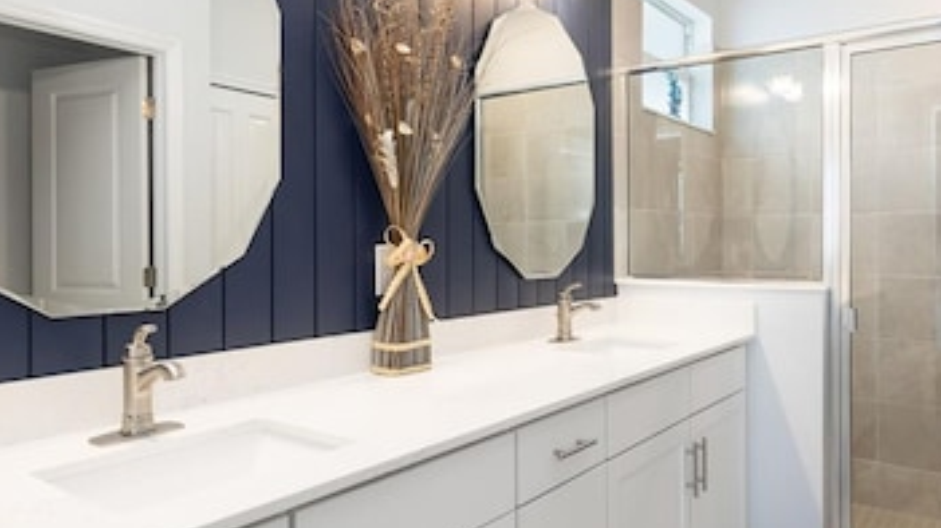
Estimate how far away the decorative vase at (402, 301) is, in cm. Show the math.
Edge pixels: (401, 228), (395, 376)
Real size ~ 34.5 cm
Apparent size = sqrt((401 - 395)**2 + (376 - 228)**2) = 148 px
Focal length ~ 700 px
Depth = focal length * real size / apparent size = 700 * 34.5 / 148 = 163.2 cm
